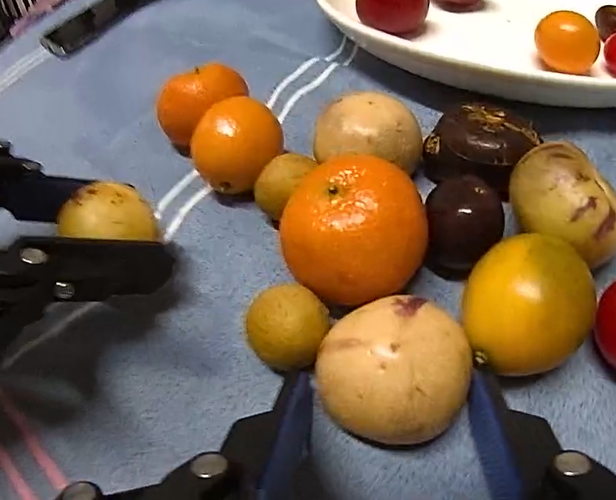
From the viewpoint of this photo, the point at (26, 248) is 10.8 cm away.
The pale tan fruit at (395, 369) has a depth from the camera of 10.2 cm.
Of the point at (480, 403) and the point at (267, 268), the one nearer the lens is the point at (480, 403).
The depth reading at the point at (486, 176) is 15.3 cm.
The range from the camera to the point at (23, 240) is 11.0 cm.
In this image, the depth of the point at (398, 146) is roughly 16.1 cm.
